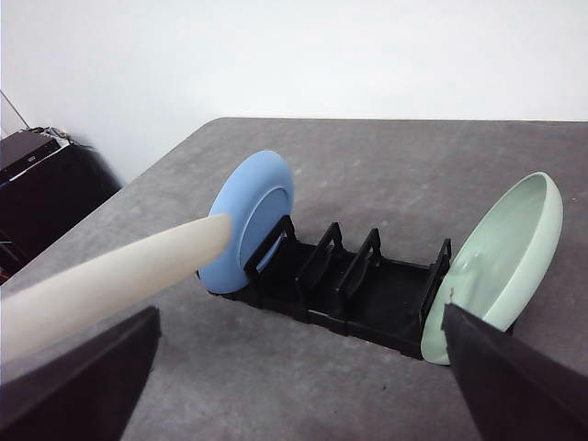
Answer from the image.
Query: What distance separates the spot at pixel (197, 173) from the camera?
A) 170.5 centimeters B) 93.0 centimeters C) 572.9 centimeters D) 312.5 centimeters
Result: B
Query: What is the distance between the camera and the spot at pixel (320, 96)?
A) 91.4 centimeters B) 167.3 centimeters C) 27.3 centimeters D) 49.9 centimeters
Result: A
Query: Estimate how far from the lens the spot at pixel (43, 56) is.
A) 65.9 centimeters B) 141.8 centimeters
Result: B
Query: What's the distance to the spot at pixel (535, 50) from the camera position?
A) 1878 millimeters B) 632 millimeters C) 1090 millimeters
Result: B
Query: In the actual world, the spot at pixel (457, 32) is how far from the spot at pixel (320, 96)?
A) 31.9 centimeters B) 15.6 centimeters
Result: A
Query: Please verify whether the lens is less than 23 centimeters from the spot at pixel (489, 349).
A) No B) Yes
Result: B
